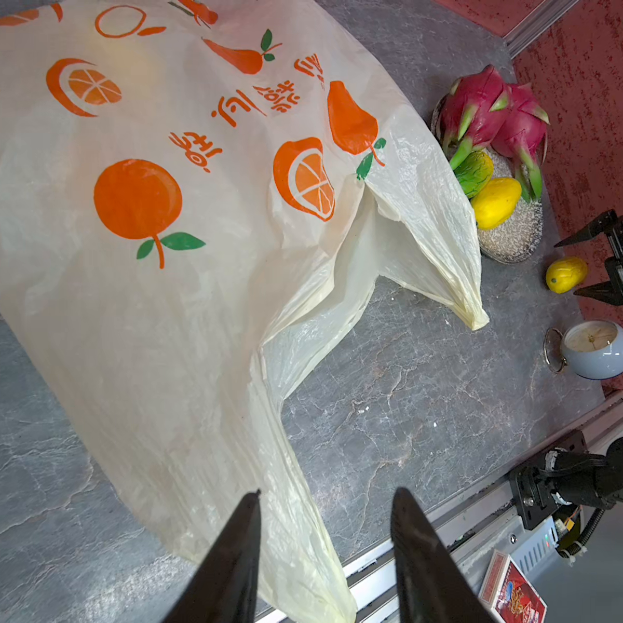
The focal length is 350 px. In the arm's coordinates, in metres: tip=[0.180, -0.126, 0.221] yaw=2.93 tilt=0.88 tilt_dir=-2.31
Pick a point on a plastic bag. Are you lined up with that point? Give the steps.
Plastic bag: pixel (186, 167)
Spot straight below the gripper: (184, 444)
Gap right in the picture ≈ -0.033 m
Gap up in the picture ≈ 0.147 m
Picture right, in the arm's axes = (cos(yaw), sin(yaw)) = (cos(2.93), sin(2.93)) = (-0.978, 0.210)
Picture up, in the arm's axes = (-sin(yaw), cos(yaw)) = (-0.210, -0.978)
Move = gap right · picture right + gap up · picture up = -0.033 · (-0.978, 0.210) + 0.147 · (-0.210, -0.978) = (0.001, -0.151) m
New position = tip + move = (0.180, -0.126) + (0.001, -0.151) = (0.181, -0.277) m
Distance to move = √(0.001² + (-0.151)²) = 0.151 m
Lined up (within 0.02 m)? 0.151 ≥ 0.02, so no
